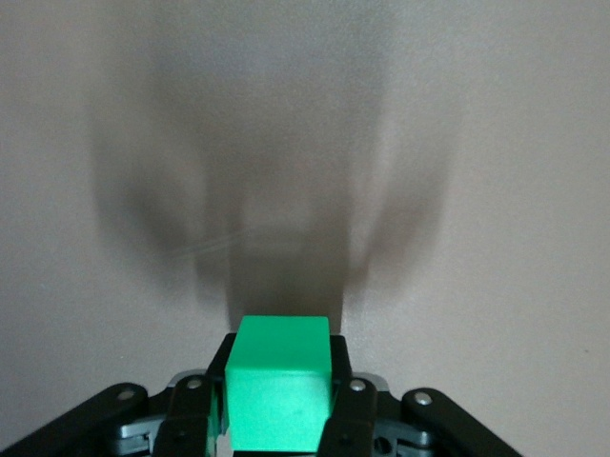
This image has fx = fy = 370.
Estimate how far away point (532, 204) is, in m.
0.154
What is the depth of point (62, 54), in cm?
14.0
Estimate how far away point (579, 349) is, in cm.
17.3
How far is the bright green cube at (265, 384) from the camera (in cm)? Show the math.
Real size ≈ 3.3 cm
Edges: (226, 384), (331, 384)
Size in pixels = 331 − 226 = 105 px
Distance from the camera = focal length × real size / size in pixels = 370 × 3.3 / 105 = 11.6 cm
